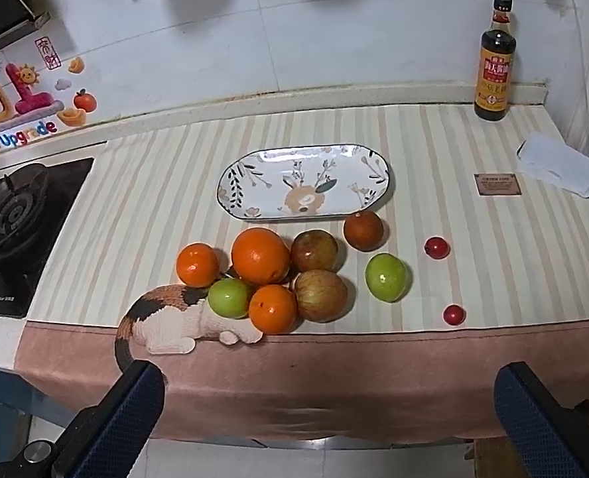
Question: hey which is further back, point (347, 452) or point (460, 409)
Answer: point (347, 452)

Question: Give me the depth of point (395, 326).
Answer: about 505 mm

Question: depth of point (188, 203)
Answer: about 711 mm

Question: What's the distance from my viewpoint to point (6, 455)?
Answer: about 1097 mm

Question: Tell me the distance from the viewpoint to point (305, 471).
Answer: about 1082 mm

Question: Estimate the camera's range to point (432, 295).
Answer: about 521 mm

Question: How far is it from point (6, 455) over to point (188, 203)?
Answer: about 1311 mm

Question: Between point (347, 452) and point (460, 409), how far is it?
Answer: about 756 mm

